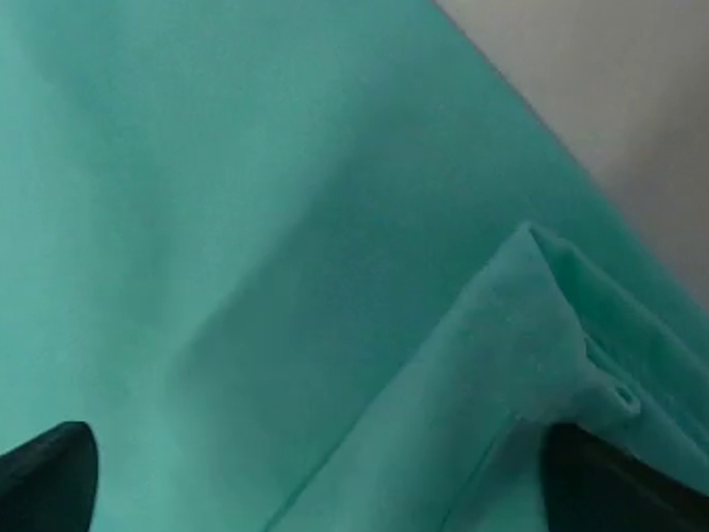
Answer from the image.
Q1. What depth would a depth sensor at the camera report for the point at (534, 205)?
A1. 0.15 meters

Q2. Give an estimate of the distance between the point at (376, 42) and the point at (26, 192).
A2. 0.08 meters

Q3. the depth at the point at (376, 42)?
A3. 0.15 meters

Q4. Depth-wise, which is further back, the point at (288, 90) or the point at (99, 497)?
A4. The point at (99, 497)

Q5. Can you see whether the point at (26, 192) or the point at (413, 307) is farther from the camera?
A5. The point at (26, 192)

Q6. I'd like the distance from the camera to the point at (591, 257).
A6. 0.14 meters

